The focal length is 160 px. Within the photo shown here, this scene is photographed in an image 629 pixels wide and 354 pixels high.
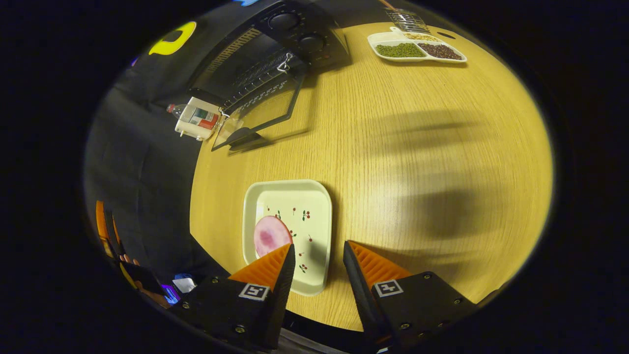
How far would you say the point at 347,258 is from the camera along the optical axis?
0.12 metres

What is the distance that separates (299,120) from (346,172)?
0.398 ft

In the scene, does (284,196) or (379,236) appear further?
(284,196)

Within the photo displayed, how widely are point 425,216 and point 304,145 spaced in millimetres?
166

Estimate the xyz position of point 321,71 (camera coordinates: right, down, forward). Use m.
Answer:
(0.010, -0.223, 0.219)

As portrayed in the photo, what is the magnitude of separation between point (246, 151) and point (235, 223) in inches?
6.24

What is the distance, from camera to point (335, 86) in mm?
193

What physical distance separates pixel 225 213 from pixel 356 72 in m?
0.38

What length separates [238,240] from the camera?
0.788ft

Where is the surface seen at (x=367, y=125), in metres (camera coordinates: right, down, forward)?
(0.056, -0.068, 0.156)

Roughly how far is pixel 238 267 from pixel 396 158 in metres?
0.32

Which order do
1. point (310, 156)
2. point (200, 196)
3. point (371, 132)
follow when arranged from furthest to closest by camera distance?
point (200, 196) → point (310, 156) → point (371, 132)

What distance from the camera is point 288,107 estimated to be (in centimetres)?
17.1

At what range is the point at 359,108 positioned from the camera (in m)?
0.17

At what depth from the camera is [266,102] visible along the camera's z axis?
21.4cm

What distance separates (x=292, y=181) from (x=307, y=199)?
0.093 ft

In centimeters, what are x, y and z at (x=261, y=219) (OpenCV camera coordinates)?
(-7.7, 6.2, 20.5)

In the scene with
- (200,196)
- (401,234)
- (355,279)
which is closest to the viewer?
(355,279)

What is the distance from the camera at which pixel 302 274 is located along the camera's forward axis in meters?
0.15

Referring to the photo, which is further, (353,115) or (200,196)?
(200,196)

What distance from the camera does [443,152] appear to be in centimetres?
10.7

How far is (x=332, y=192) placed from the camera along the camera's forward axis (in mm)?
164
